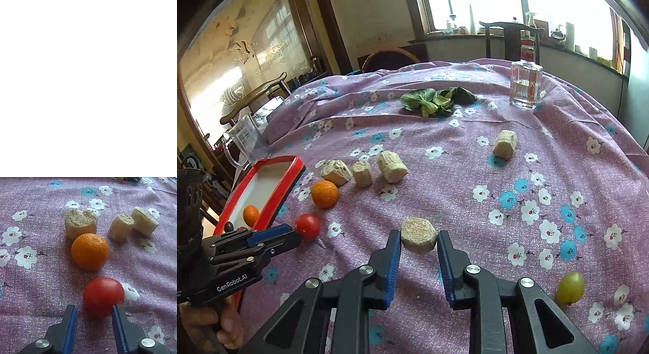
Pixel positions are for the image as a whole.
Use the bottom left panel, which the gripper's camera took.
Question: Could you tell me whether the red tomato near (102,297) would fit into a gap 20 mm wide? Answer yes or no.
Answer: No.

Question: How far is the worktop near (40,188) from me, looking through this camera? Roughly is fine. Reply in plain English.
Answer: The worktop near (40,188) has a depth from the camera of 238 mm.

